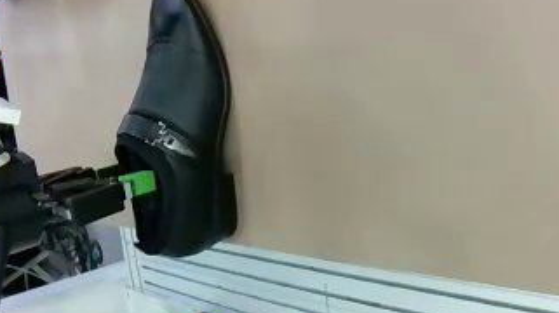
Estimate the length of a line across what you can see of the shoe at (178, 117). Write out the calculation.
Real size ~ 10.2 cm
Edge pixels: (124, 120), (227, 115)
Size in pixels = sqrt((227 - 124)**2 + (120 - 115)**2) = 103 px
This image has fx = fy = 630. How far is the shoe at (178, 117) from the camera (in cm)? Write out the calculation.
Distance from the camera = focal length * real size / size in pixels = 630 * 10.2 / 103 = 62.4 cm
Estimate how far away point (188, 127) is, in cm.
58.2
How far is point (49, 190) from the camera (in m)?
0.58
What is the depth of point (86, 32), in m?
0.78
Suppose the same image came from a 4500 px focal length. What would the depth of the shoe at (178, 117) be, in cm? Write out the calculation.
Distance from the camera = focal length * real size / size in pixels = 4500 * 10.2 / 103 = 445.6 cm
